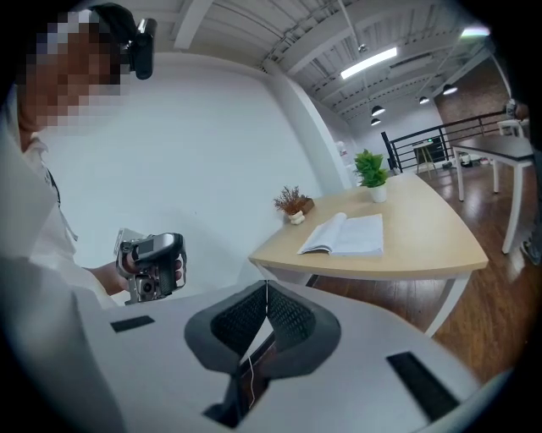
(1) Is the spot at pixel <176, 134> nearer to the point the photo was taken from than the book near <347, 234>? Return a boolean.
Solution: False
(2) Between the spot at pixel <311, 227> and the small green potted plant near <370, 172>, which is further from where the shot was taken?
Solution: spot at pixel <311, 227>
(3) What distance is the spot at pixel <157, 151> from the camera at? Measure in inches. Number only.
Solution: 21
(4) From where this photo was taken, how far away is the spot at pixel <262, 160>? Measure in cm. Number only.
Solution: 105
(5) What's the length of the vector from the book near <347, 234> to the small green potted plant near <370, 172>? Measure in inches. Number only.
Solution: 14
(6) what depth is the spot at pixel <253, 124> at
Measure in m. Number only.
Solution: 1.07
